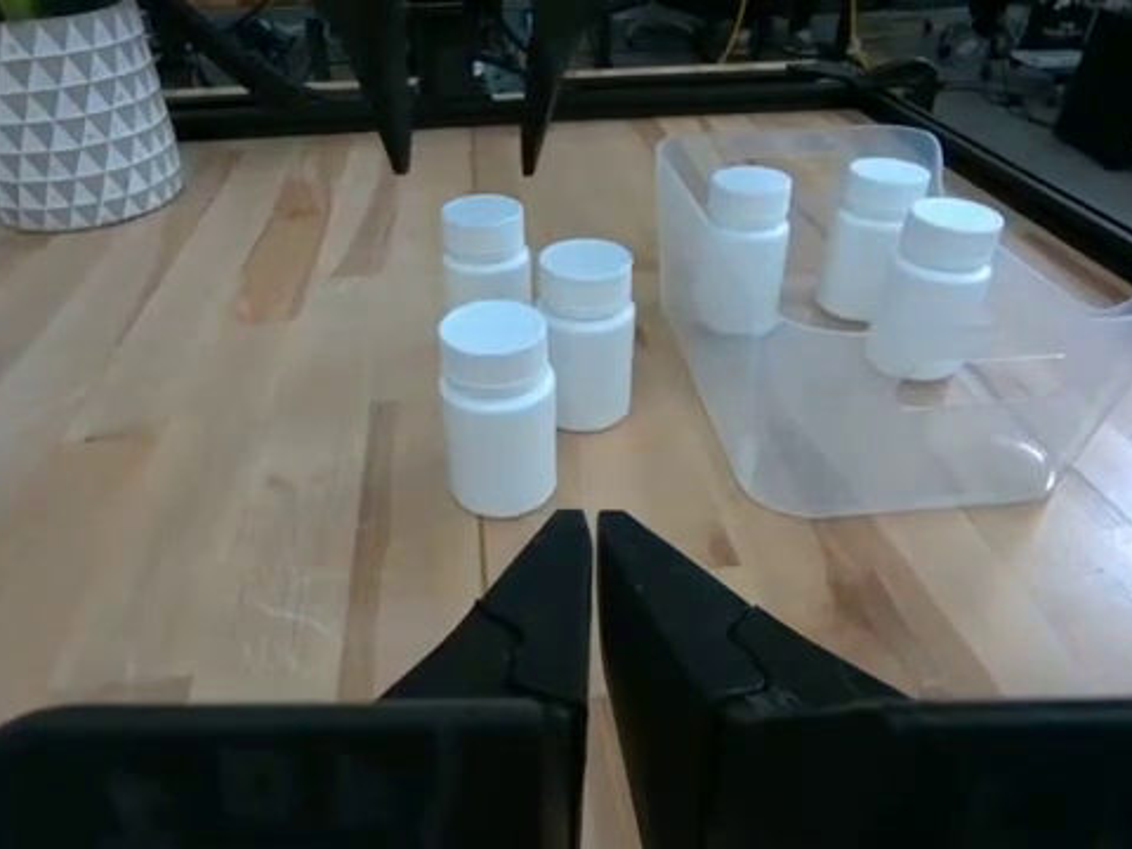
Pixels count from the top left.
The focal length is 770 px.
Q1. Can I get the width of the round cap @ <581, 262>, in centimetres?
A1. 3.3cm, roughly.

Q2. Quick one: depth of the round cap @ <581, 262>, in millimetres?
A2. About 291mm.

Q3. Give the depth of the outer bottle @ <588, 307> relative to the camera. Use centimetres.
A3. It's about 28.7cm away.

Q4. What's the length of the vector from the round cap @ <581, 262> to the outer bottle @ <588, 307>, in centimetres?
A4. About 1.8cm apart.

